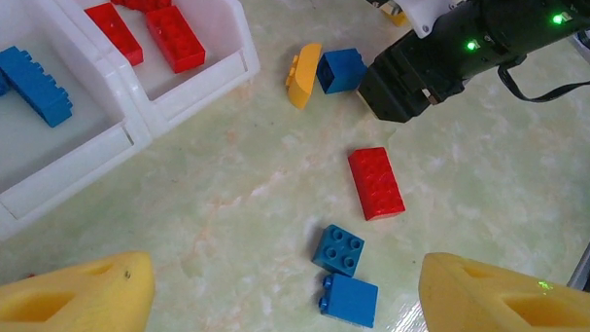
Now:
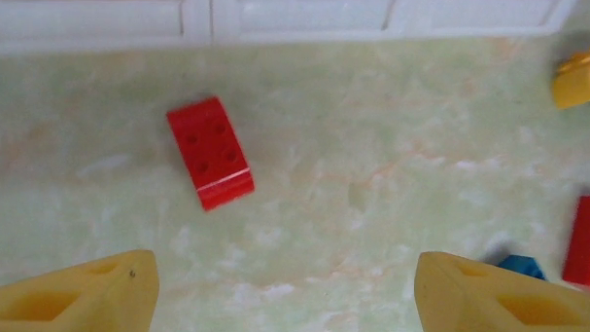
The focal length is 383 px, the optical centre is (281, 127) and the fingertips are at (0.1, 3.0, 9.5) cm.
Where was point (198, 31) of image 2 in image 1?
out of view
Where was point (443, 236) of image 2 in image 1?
[270, 250]
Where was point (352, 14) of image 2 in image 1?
[99, 152]
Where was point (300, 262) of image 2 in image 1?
out of view
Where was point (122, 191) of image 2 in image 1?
out of view
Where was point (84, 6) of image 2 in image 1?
out of view
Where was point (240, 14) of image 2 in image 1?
[6, 209]
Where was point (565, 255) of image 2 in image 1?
[359, 203]
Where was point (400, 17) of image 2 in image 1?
[138, 130]
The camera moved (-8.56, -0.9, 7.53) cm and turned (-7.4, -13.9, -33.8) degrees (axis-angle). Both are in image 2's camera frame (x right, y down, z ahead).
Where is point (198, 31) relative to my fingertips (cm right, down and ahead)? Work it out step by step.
In image 1: out of view, so can't triangulate
Depth ≈ 20.7 cm
Right of the camera = (x − centre x) × depth ÷ focal length = (198 − 281) × 20.7 ÷ 383 = -4.5 cm
Down from the camera = (y − centre y) × depth ÷ focal length = (31 − 127) × 20.7 ÷ 383 = -5.2 cm
From the fingertips = (right, down, depth) − fingertips = (-4.5, -5.2, 20.7) − (0.1, 3.0, 9.5) = (-4.6, -8.2, 11.2) cm
Between the fingers? no
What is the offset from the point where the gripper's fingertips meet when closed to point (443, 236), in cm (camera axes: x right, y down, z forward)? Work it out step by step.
In image 1: (270, 250)
Lens distortion: small
Without the rotation = (270, 250) rotated by (7.4, 13.9, 33.8) degrees = (306, 200)
Parallax in x = 306 − 443 = -137 px
Pixels from centre = 306 − 281 = 25 px
Depth = (focal length × move right − pixels from centre × move ahead) ÷ parallax = (383 × (-8.56) − 25 × 7.53) ÷ (-137) = (-3278.48 − 188.25) ÷ (-137) = -3466.73 ÷ (-137) = 25.3 cm
Right of the camera = (x − centre x) × depth ÷ focal length = (443 − 281) × 25.3 ÷ 383 = 10.7 cm
Down from the camera = (y − centre y) × depth ÷ focal length = (236 − 127) × 25.3 ÷ 383 = 7.2 cm
From the fingertips = (right, down, depth) − fingertips = (10.7, 7.2, 25.3) − (0.1, 3.0, 9.5) = (10.6, 4.2, 15.8) cm
Between the fingers? no
